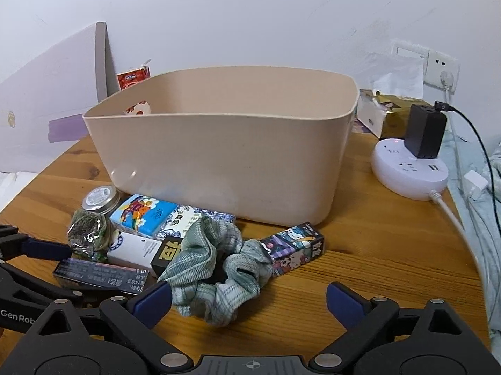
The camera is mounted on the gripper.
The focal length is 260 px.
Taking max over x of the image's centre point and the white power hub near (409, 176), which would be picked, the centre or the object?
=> The object
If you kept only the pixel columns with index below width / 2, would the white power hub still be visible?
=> No
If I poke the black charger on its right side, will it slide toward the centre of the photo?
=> Yes
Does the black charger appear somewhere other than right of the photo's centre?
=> No
